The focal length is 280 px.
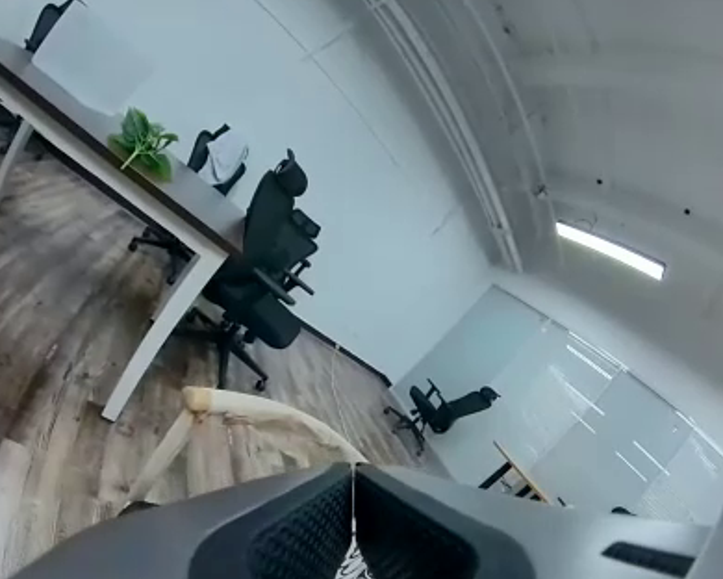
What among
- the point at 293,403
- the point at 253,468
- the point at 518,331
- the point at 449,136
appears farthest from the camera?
the point at 518,331

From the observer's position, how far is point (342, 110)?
102.40 inches

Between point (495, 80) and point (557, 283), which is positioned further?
point (557, 283)

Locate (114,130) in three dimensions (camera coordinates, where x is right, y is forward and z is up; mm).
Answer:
(-642, 559, 445)

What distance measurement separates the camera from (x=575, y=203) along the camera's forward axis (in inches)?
121.05

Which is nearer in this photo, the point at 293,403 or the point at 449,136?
the point at 293,403

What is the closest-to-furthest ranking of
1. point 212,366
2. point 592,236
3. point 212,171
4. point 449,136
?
point 212,366, point 212,171, point 592,236, point 449,136

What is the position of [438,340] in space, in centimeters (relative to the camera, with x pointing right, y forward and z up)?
(124.1, 439.2, -80.4)

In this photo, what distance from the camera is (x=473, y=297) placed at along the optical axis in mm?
4393

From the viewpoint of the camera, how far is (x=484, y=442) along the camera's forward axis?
9.621 ft

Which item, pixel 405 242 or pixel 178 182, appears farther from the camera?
pixel 405 242

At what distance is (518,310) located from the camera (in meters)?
3.73

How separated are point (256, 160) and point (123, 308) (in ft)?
5.98

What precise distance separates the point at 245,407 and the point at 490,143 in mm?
3794

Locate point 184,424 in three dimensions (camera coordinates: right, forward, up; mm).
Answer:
(-220, 287, -162)

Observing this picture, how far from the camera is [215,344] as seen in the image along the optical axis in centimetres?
160.3

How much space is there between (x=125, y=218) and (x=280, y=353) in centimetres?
177.8

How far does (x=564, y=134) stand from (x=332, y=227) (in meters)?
2.88

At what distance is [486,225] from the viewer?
155.95 inches

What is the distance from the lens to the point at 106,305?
1.09 metres

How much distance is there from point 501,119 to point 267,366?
347.0cm

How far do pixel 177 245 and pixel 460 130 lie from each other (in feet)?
9.20

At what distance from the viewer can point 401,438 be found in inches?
107.73
